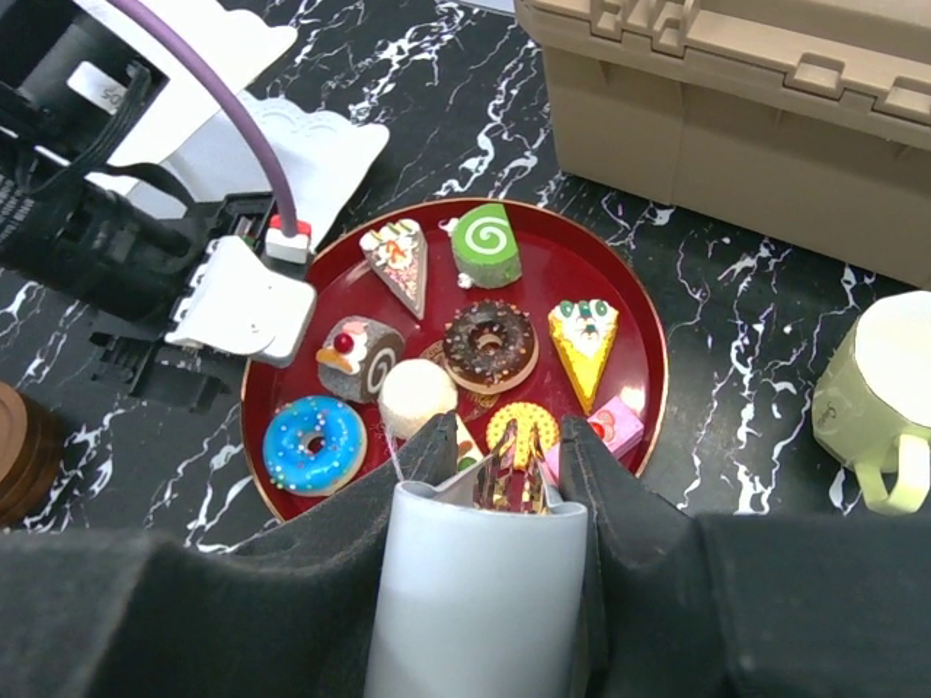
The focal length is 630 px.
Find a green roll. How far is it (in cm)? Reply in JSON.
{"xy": [485, 240], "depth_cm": 48.3}
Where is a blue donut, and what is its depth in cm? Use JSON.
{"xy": [309, 471], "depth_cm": 41.5}
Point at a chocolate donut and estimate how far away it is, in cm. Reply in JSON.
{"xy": [489, 333], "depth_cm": 45.6}
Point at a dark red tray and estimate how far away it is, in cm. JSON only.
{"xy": [575, 269], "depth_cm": 50.4}
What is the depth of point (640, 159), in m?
0.485
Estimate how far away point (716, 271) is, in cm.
49.8
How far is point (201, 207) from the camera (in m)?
0.381
